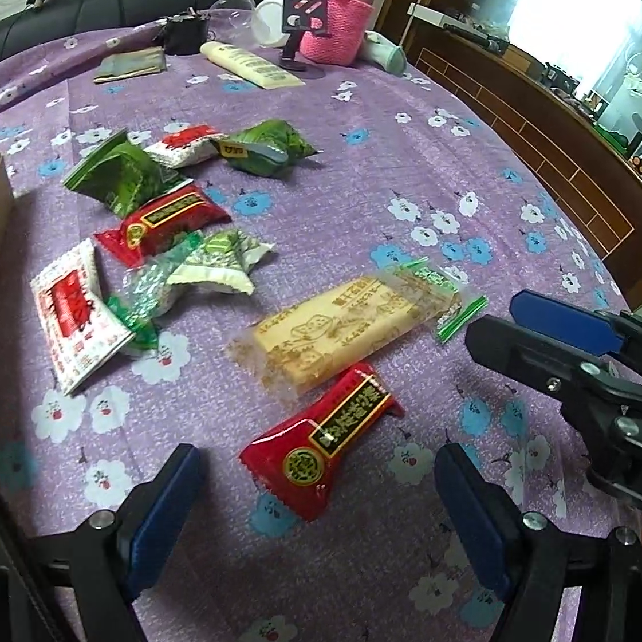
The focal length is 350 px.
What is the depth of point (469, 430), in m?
0.149
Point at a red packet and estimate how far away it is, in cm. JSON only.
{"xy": [296, 456], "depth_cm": 11.4}
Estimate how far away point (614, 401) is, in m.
0.071
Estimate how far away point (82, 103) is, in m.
0.205
